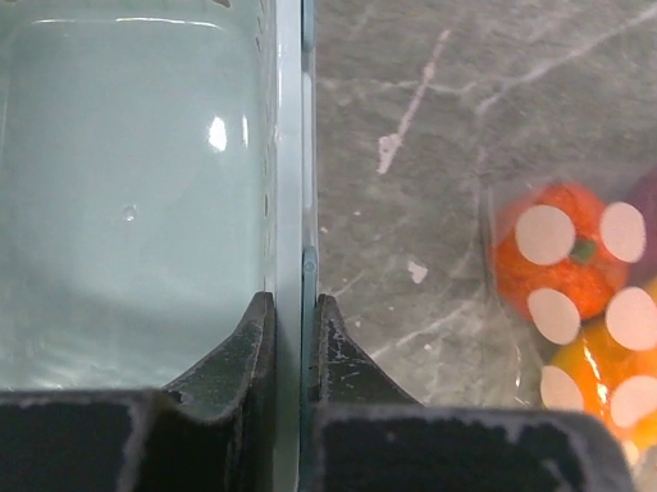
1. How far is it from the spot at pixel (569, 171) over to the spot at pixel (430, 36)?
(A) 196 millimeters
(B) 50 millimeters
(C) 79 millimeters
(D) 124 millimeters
(D) 124 millimeters
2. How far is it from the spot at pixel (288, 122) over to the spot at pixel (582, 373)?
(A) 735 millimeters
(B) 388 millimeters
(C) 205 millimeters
(C) 205 millimeters
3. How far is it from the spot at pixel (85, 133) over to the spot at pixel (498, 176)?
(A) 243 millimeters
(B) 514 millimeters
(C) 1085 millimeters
(A) 243 millimeters
